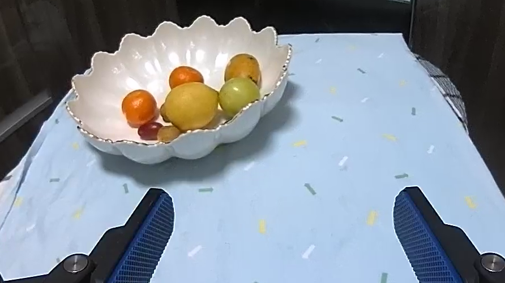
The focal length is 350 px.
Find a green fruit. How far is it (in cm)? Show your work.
Position in the image: (238, 92)
Edge pixels: (220, 105), (253, 82)
Size in pixels = √((253 − 220)² + (105 − 82)²) = 40 px
Actual size ≈ 4.5 cm
Distance from the camera = focal length × actual size / size in pixels = 350 × 4.5 / 40 = 39.4 cm
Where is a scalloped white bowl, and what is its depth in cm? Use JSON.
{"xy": [144, 61], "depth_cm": 48.5}
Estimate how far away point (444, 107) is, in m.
0.393
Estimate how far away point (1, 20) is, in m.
0.486
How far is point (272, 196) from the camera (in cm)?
31.8
